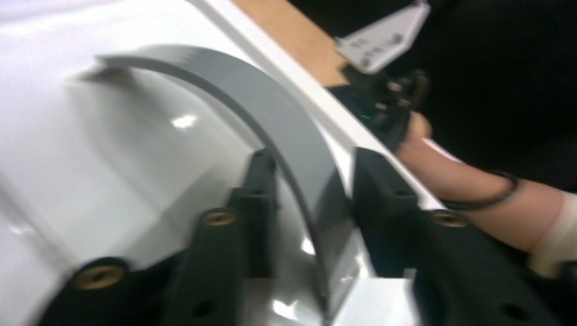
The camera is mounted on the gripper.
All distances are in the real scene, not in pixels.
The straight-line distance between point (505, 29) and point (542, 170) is 0.980 meters.
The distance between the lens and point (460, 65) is 1.300 meters.
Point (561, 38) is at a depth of 1.159 meters.
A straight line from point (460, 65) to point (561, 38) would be 0.348 meters long.
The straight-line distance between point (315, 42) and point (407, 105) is 0.312 meters.
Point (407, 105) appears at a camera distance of 0.253 meters.
